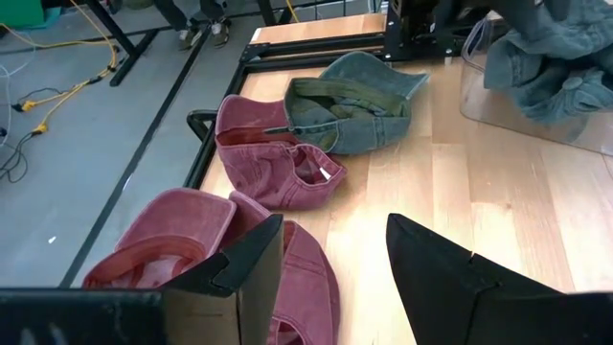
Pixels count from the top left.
| the spot at x=59, y=179 minus the spot at x=497, y=129 depth | 154.7 centimeters. |
| 3D distance between the spot at x=225, y=151 and the spot at x=497, y=129 | 41.6 centimeters. |
| nearest to cam (the spot at x=433, y=149|the spot at x=232, y=63) | The spot at x=433, y=149. |
| the spot at x=225, y=151 range from camera | 46.9 centimeters. |
